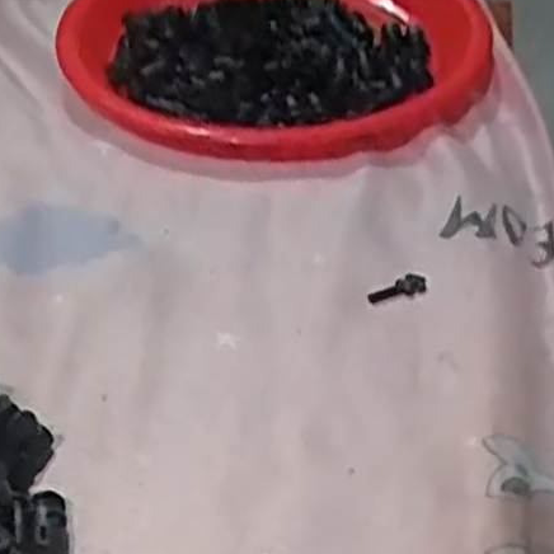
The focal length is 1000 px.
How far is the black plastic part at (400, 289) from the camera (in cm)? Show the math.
Edge pixels: (368, 301), (426, 279)
True size ≈ 2.9 cm
Size in the image = √((426 − 368)² + (301 − 279)²) = 62 px
Distance = focal length × true size / size in the image = 1000 × 2.9 / 62 = 46.8 cm
